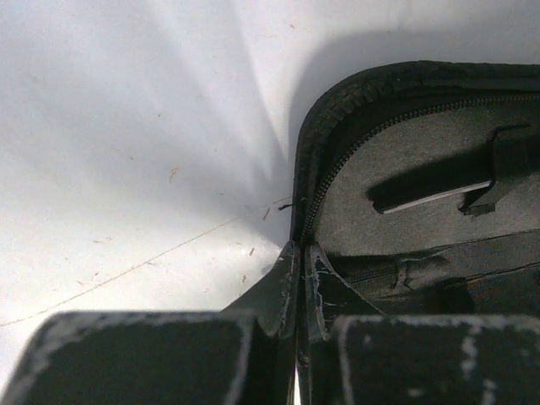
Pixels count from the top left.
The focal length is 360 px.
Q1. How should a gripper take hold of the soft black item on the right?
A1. Pinch its raised edge gently.

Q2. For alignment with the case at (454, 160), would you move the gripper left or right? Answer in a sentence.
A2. Relative to the end effector, the case at (454, 160) falls on the right.

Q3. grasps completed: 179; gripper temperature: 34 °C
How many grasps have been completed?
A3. 179 grasps have been completed.

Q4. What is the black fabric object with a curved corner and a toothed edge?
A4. It is an open zippered case.

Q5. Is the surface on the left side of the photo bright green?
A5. No, it's whitish.

